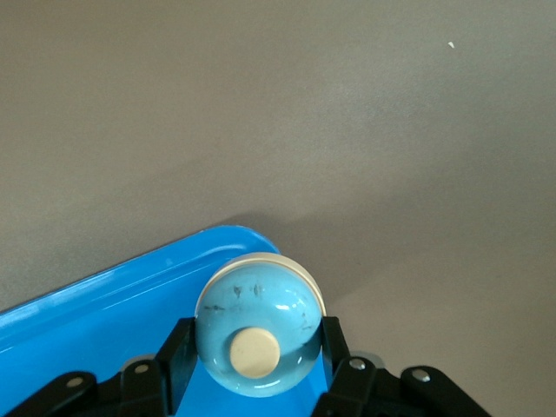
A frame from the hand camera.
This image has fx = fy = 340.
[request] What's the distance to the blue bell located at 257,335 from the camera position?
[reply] approximately 5.1 inches
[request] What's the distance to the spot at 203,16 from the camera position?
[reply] approximately 8.7 inches
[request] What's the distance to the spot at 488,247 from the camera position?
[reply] approximately 9.8 inches
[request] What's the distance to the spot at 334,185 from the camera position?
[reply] approximately 9.3 inches
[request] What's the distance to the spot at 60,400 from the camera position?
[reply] approximately 3.8 inches
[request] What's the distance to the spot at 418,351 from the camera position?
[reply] approximately 9.8 inches
